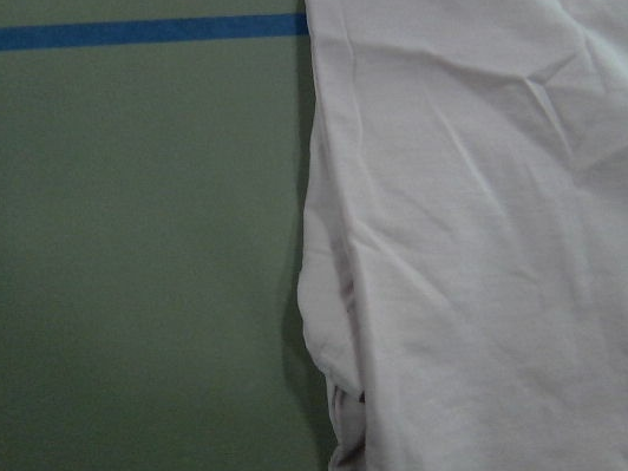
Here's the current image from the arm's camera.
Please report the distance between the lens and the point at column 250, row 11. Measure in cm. 21.3cm.
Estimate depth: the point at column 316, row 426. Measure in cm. 18.1cm.
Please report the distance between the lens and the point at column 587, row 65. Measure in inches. 8.4in.
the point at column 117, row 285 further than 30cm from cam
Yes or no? No.
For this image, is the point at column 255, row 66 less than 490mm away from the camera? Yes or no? Yes.
